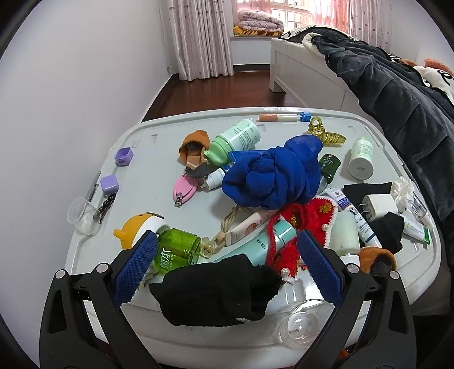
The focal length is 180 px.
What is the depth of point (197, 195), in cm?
24.2
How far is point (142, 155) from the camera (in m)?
0.305
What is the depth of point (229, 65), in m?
1.522
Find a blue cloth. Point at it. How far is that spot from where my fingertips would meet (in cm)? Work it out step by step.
Where the fingertips would meet: pixel (228, 230), depth ≈ 13.1 cm
Blue cloth: pixel (275, 178), depth ≈ 17.0 cm
Forward = object depth − fingertip depth = 17.0 − 13.1 = 3.9 cm
Right of the fingertips ≈ 4.7 cm
Down from the fingertips ≈ -4.1 cm
Distance = √(forward² + right² + down²) = √(3.9² + 4.7² + (-4.1)²) = 7.4 cm
